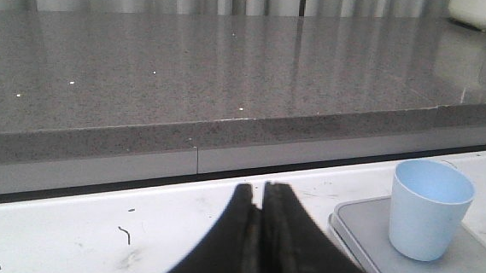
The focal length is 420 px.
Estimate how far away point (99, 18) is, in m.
1.03
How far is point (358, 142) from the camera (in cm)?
65.2
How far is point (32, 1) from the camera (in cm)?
105.8
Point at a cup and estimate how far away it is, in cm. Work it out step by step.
Pixel: (417, 230)
Opposite edges: (420, 260), (438, 162)
Apparent size = sqrt((438 - 420)**2 + (260 - 162)**2) = 100 px
True size ~ 10.2 cm
Distance = focal length * true size / apparent size = 420 * 10.2 / 100 = 42.8 cm
